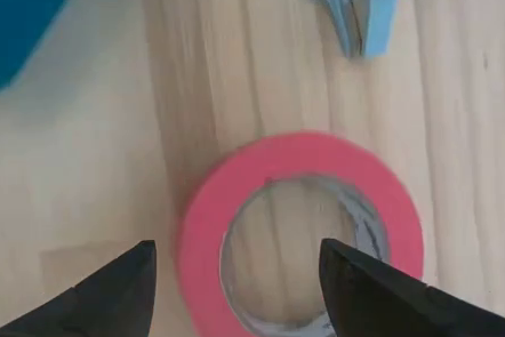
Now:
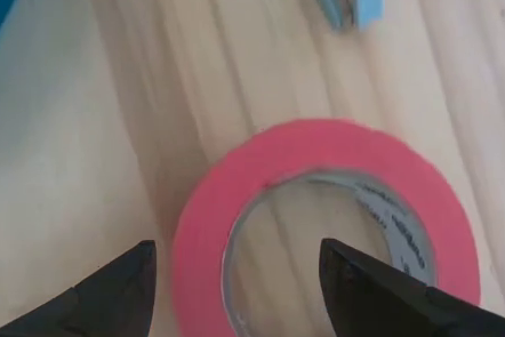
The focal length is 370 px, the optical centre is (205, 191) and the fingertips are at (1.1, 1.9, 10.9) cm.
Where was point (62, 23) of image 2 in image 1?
[112, 12]
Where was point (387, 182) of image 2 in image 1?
[366, 194]
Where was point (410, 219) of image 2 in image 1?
[377, 225]
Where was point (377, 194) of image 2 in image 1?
[355, 201]
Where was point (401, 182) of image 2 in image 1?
[375, 194]
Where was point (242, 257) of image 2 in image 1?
[237, 239]
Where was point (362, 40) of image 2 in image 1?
[366, 67]
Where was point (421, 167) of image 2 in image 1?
[393, 185]
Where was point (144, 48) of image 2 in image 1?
[181, 45]
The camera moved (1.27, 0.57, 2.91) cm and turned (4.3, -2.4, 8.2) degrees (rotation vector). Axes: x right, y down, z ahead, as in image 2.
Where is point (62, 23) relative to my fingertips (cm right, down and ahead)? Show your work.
Match in image 1: (112, 12)
Lens distortion: small
With the camera's turn undone = (112, 12) rotated by (-4.3, 2.4, -8.2) degrees = (109, 60)
Parallax in x = 109 - 62 = 47 px
Pixels from centre = 109 - 205 = -96 px
Depth = (focal length * move right - pixels from centre * move ahead) / parallax = (370 * 1.27 - (-96) * 2.91) / 47 = (469.9 - (-279.36)) / 47 = 749.26 / 47 = 15.9 cm
Right of the camera = (x - centre x) * depth / focal length = (62 - 205) * 15.9 / 370 = -6.1 cm
Down from the camera = (y - centre y) * depth / focal length = (23 - 191) * 15.9 / 370 = -7.2 cm
Offset = (right, down, depth) - fingertips = (-6.1, -7.2, 15.9) - (1.1, 1.9, 10.9) = (-7.2, -9.1, 5.0) cm
Would closing now pinch that exact spot? no
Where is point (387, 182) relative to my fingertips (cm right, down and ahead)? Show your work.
Match in image 1: (366, 194)
Lens distortion: small
With the camera's turn undone = (366, 194) rotated by (-4.3, 2.4, -8.2) degrees = (386, 197)
Parallax in y = 197 - 182 = 15 px
Pixels from centre = 197 - 191 = 6 px
Depth = (focal length * move down - pixels from centre * move ahead) / parallax = (370 * 0.57 - 6 * 2.91) / 15 = (210.9 - 17.46) / 15 = 193.44 / 15 = 12.9 cm
Right of the camera = (x - centre x) * depth / focal length = (387 - 205) * 12.9 / 370 = 6.3 cm
Down from the camera = (y - centre y) * depth / focal length = (182 - 191) * 12.9 / 370 = -0.3 cm
Offset = (right, down, depth) - fingertips = (6.3, -0.3, 12.9) - (1.1, 1.9, 10.9) = (5.2, -2.2, 2.0) cm
Would closing now pinch that exact spot? no
